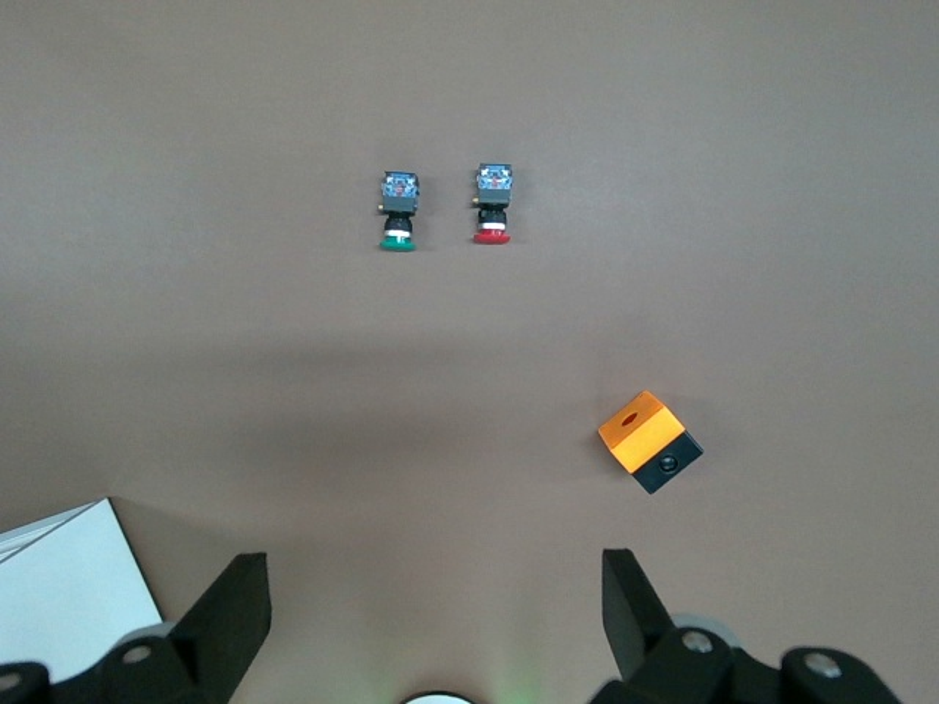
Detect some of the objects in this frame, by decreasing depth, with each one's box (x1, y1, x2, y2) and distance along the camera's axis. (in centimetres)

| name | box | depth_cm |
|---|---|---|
| small electronic component | [379, 172, 420, 252] | 58.6 |
| small electronic component | [472, 163, 514, 245] | 58.2 |
| orange and black block | [599, 390, 703, 494] | 57.3 |

